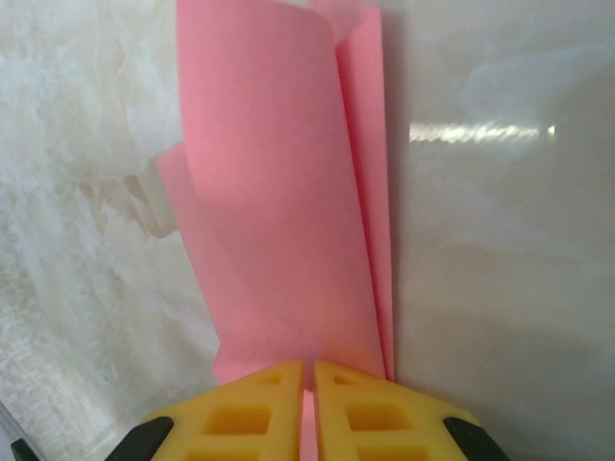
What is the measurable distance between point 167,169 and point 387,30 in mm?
72

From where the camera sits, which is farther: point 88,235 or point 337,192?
point 88,235

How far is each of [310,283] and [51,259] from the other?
0.171 meters

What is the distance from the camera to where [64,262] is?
18.0cm

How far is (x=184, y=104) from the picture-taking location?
0.086 metres

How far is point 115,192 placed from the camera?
13.0 centimetres

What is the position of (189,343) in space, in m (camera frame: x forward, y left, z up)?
(0.127, 0.040, -0.037)

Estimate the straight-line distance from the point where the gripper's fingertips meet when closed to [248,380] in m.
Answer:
0.021

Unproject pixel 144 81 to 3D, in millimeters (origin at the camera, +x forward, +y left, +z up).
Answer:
(104, 45, 43)

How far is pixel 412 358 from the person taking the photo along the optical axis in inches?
2.97

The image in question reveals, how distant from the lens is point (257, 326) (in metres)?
0.097

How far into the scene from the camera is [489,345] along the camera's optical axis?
0.214 ft

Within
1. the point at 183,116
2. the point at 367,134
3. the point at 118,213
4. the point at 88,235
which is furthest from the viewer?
the point at 88,235

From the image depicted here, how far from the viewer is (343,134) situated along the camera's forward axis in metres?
0.066

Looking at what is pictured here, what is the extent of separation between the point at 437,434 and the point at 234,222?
58 mm

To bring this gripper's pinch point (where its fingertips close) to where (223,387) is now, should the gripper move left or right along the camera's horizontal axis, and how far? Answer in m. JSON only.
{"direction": "left", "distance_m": 0.017}

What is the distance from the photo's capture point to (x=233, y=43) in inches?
2.83

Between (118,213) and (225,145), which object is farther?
(118,213)

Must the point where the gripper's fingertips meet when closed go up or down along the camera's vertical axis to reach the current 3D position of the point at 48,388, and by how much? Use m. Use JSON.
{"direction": "down", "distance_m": 0.075}

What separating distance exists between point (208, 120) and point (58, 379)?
0.247 m

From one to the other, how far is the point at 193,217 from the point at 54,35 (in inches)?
3.39

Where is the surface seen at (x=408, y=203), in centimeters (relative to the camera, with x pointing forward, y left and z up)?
(6.7, -1.8, 0.6)

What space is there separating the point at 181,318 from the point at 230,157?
0.068 m

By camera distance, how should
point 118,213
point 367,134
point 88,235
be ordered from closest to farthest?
point 367,134, point 118,213, point 88,235

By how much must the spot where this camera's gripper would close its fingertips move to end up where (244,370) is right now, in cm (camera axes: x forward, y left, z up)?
(1.4, 1.9, -0.3)

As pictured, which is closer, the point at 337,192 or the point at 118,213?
the point at 337,192

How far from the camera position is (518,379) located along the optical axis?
0.064 metres
